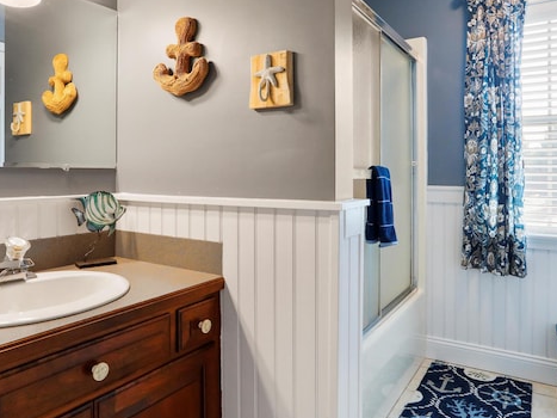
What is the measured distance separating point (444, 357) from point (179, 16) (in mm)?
2432

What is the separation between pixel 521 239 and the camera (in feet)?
7.68

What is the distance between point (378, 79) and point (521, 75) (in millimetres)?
957

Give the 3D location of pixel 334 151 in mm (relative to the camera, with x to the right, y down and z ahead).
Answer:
(167, -174, 1265)

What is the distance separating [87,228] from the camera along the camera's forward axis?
1639mm

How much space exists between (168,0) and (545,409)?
8.36 feet

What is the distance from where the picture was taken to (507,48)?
2.30 m

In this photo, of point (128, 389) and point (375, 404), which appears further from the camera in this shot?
point (375, 404)

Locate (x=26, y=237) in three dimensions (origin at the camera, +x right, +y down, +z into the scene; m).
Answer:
(-0.88, 0.10, 1.49)

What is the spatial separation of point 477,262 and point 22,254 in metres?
2.27

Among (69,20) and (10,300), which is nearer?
(10,300)

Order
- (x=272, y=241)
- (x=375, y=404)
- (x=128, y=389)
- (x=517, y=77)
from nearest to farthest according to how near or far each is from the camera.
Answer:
1. (x=128, y=389)
2. (x=272, y=241)
3. (x=375, y=404)
4. (x=517, y=77)

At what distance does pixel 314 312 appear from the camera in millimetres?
1321

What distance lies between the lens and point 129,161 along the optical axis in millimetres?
1722

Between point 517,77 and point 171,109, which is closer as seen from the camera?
point 171,109

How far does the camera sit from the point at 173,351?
4.23 feet

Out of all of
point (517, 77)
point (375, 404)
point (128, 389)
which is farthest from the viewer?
point (517, 77)

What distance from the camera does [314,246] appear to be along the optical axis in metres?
1.30

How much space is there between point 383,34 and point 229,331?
1532 mm

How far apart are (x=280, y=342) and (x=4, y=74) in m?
1.27

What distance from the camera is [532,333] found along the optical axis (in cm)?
246

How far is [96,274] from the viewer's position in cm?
143

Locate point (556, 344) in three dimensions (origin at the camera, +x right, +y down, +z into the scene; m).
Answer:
(1.51, 0.73, 2.40)
